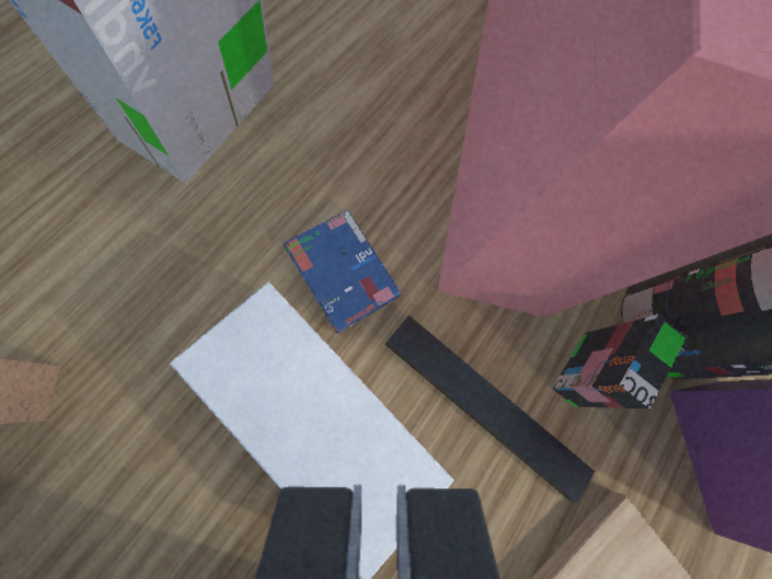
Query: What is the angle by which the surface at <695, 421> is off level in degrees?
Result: 90
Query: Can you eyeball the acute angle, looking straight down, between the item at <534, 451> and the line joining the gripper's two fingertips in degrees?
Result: 39
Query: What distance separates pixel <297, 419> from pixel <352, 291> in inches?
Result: 2.9
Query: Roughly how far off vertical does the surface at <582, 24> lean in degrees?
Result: 0
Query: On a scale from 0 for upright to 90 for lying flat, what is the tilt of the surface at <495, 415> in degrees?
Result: 90
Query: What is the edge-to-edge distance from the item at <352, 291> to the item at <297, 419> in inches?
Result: 0.4
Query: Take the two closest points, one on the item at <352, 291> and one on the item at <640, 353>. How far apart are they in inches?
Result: 3.9
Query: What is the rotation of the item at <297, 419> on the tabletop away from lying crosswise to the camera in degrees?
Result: 46
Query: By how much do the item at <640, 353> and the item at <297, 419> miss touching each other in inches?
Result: 3.1
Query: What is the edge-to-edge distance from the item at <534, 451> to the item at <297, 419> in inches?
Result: 1.0
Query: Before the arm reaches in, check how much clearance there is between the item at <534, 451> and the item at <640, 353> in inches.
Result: 0.9
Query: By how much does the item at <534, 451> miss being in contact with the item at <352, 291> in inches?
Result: 0.5
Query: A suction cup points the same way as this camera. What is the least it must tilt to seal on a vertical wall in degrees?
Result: 73
